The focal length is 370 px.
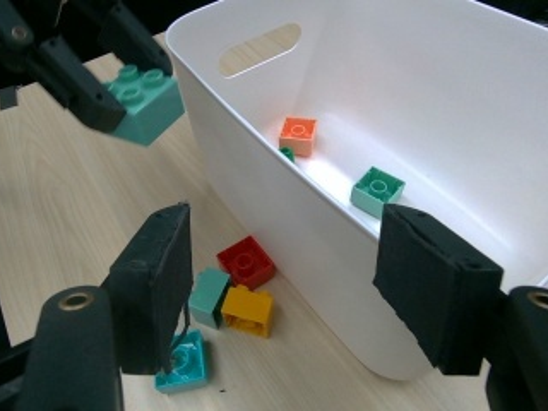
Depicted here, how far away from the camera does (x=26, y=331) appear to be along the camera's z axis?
0.270 meters

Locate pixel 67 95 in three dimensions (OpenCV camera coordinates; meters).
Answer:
(-0.087, -0.047, 0.152)

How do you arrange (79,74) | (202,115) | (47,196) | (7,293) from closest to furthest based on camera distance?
(79,74), (202,115), (7,293), (47,196)

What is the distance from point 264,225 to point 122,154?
21.3 cm

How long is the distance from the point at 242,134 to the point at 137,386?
18.5cm

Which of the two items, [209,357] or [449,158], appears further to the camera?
[449,158]

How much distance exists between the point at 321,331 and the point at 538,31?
0.231 meters

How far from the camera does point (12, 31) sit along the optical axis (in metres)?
0.137

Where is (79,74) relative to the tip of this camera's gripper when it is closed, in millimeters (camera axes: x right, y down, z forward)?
(-82, -60, 35)

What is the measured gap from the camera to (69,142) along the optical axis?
395 millimetres

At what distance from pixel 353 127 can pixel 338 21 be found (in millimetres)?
101

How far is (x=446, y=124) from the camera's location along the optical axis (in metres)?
0.305

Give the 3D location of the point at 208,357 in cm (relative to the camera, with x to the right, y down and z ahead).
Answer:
(-4.6, 10.6, 25.8)

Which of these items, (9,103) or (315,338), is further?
(9,103)

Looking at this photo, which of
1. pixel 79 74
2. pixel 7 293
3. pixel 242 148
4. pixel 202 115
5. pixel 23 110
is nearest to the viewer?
pixel 79 74

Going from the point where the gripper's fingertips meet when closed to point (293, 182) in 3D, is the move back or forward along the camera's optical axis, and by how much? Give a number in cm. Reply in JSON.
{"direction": "forward", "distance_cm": 5.8}

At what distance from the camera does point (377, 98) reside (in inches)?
13.62

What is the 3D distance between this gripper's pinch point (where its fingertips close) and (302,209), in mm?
70

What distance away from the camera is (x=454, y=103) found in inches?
11.47

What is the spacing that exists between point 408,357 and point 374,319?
0.026m

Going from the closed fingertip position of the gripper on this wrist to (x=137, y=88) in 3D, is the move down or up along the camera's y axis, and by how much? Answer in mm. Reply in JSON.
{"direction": "up", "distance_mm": 59}

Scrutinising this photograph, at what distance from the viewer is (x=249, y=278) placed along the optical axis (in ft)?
0.887

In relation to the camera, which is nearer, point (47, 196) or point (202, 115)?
point (202, 115)

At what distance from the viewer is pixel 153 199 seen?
0.345m

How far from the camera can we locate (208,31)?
0.876 feet

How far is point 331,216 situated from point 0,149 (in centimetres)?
40.5

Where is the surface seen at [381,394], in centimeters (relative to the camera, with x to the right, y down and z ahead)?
(6.9, 12.2, 24.3)
